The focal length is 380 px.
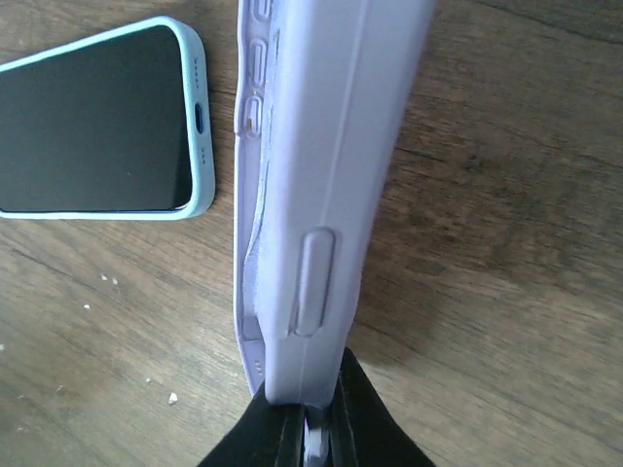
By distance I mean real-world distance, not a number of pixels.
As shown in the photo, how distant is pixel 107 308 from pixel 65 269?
36 mm

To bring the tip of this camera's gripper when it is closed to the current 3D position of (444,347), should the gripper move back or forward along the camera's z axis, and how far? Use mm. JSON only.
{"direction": "forward", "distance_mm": 29}

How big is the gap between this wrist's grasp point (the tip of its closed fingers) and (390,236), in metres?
0.052

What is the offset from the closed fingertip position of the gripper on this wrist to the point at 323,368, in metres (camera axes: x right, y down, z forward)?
(0.001, -0.012, -0.032)

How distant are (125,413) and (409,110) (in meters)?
0.207

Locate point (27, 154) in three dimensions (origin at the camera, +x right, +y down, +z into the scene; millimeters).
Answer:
(-142, -40, 189)

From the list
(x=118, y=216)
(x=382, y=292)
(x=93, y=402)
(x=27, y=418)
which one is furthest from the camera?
(x=27, y=418)

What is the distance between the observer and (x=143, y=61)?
0.146 meters

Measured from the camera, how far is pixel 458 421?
126 millimetres

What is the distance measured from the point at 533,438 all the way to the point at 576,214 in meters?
0.070

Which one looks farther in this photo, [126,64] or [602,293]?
[126,64]

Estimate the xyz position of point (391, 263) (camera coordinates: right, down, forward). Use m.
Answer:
(0.028, 0.010, 0.127)

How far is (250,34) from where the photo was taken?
0.398ft

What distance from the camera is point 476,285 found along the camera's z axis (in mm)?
117

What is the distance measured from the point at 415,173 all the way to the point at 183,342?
12.8 centimetres

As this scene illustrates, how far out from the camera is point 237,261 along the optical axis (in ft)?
0.457

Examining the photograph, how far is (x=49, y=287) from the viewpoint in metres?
0.216

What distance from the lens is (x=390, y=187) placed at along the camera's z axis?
0.124 meters

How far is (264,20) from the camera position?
118 mm

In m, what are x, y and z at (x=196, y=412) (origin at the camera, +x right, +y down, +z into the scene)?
(-0.054, 0.085, 0.179)

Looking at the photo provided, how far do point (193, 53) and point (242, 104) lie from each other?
0.032 metres

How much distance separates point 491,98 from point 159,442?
0.705ft

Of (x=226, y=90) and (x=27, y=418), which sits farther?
(x=27, y=418)

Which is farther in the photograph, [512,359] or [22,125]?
[22,125]

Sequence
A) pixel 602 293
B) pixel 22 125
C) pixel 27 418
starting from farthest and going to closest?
pixel 27 418, pixel 22 125, pixel 602 293

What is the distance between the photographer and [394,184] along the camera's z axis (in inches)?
4.85

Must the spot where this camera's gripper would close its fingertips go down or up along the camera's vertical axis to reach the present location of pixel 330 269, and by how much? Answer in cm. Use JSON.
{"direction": "up", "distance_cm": 2.9}
